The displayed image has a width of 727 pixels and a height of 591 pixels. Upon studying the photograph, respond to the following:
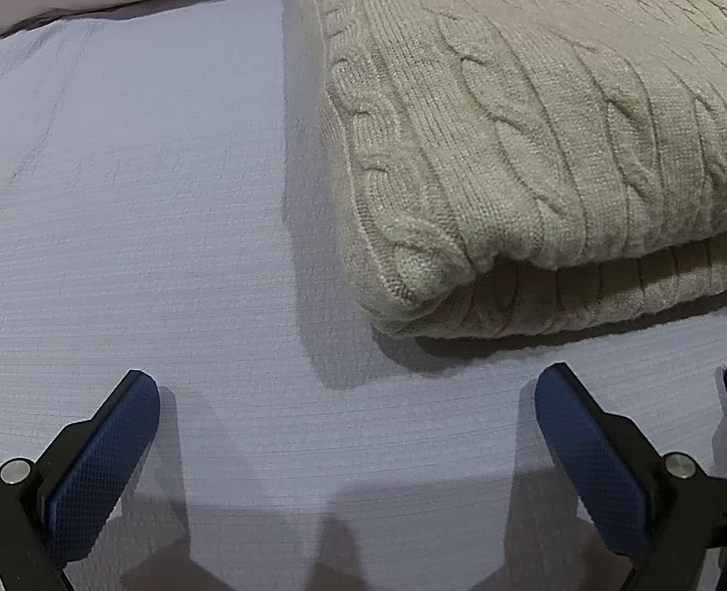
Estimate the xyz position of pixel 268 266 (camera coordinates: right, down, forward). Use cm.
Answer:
(-2.9, -0.8, 13.6)

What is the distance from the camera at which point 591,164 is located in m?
0.09

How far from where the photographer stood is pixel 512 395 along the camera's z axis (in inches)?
4.72

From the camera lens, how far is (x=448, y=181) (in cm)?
8.8

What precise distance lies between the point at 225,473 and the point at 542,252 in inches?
3.70

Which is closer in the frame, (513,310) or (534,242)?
(534,242)

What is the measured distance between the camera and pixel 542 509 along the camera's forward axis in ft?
0.34

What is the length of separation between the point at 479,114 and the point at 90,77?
0.641ft

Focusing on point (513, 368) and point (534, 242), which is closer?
point (534, 242)

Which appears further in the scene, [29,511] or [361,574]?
[361,574]

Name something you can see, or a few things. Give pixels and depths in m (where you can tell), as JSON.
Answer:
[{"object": "lavender bed sheet", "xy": [56, 244], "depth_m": 0.137}, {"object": "beige cable-knit sweater", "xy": [570, 149]}]

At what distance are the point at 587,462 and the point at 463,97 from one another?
0.284ft

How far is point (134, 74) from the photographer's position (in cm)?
17.8

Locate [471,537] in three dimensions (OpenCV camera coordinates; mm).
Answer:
(28, 62, 103)

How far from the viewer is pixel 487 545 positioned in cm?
10.1

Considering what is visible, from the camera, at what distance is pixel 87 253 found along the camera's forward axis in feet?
0.45

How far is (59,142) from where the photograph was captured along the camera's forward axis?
159 millimetres

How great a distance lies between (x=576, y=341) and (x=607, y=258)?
34 mm
